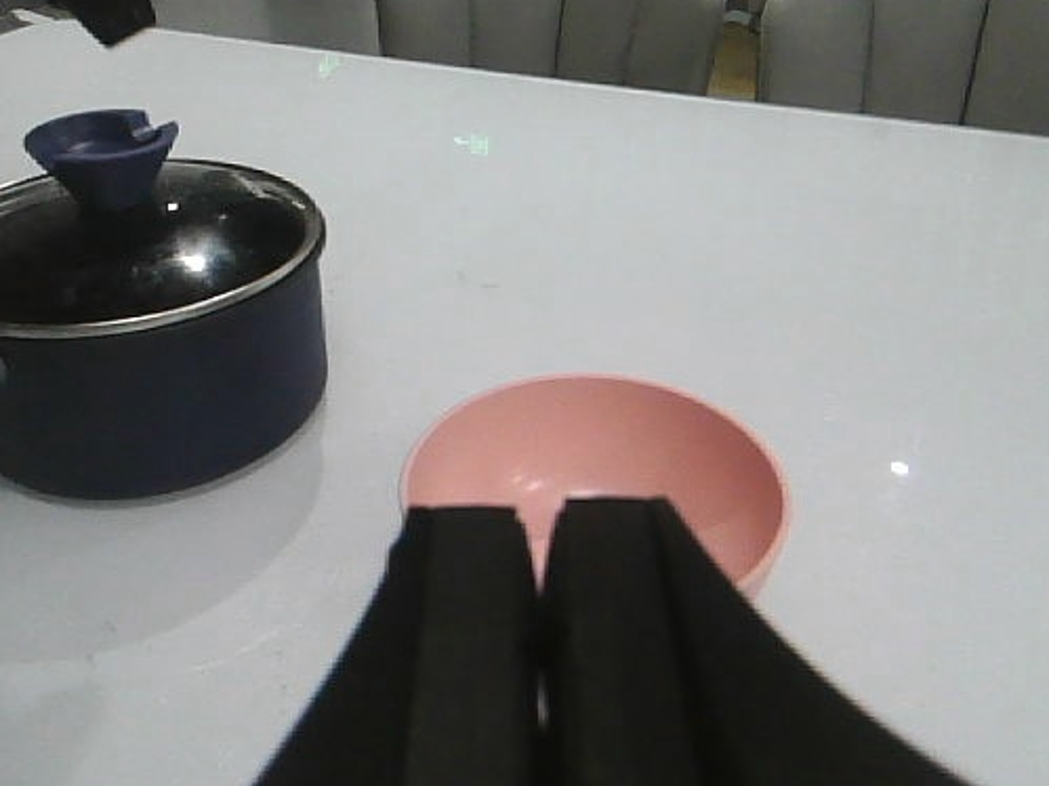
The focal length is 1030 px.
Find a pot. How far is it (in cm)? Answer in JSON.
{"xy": [122, 301], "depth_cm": 40.5}
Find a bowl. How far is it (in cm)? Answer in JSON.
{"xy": [528, 446], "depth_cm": 41.2}
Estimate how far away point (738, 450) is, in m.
0.39
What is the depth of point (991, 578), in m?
0.40
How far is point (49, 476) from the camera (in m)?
0.43
